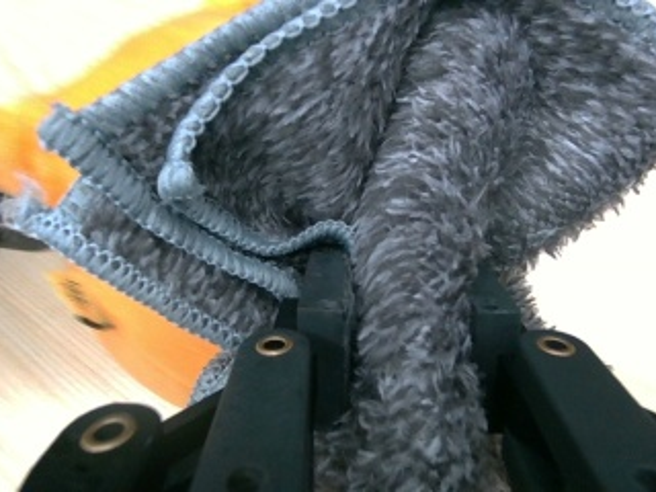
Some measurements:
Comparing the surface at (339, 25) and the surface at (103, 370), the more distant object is the surface at (103, 370).
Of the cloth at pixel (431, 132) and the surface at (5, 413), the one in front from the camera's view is the cloth at pixel (431, 132).
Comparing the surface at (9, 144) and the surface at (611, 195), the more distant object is the surface at (9, 144).
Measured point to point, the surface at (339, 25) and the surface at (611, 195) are 6.8 cm apart.
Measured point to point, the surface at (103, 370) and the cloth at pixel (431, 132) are 18.3 cm apart.
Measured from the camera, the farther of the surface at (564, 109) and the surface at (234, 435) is the surface at (564, 109).
